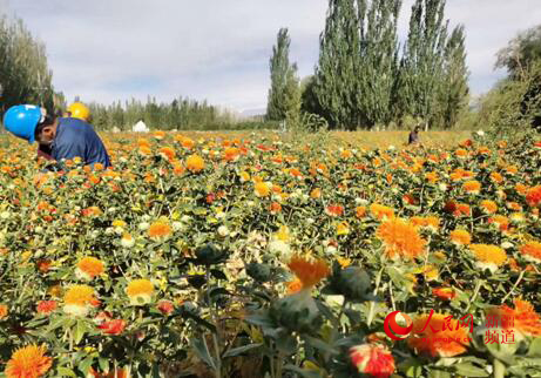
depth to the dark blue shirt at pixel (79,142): 399.1 centimeters
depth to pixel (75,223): 281.7 centimeters
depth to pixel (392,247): 173.5 centimeters
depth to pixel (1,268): 237.8 centimeters
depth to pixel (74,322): 176.5 centimeters
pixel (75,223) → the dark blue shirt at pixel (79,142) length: 142.4 centimeters
